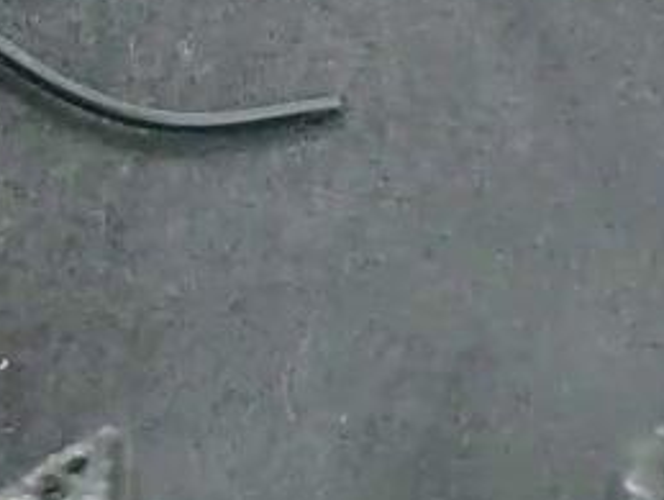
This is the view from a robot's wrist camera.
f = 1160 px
**Question:** Estimate the camera's range to pixel column 334, row 191. Answer in a sentence.
**Answer:** Pixel column 334, row 191 lies at roughly 0.21 metres from the camera.

**Question:** What's the depth to pixel column 155, row 219? Answer in a sentence.
**Answer:** Pixel column 155, row 219 has a depth from the camera of 0.21 metres.

**Question:** Let me know whether pixel column 126, row 191 is farther from the camera than 0.43 metres. Answer yes or no.
**Answer:** No.

**Question:** Could you estimate how far pixel column 188, row 308 is from the camera? Answer in a sentence.
**Answer:** The distance from the camera to pixel column 188, row 308 is 0.20 metres.

**Question:** Could you estimate how far pixel column 62, row 150 is from the camera? Answer in a sentence.
**Answer:** The photo places pixel column 62, row 150 at a depth of 0.21 metres.

**Question:** Give me the depth of pixel column 332, row 424. Answer in a sentence.
**Answer:** Pixel column 332, row 424 lies at roughly 0.20 metres from the camera.

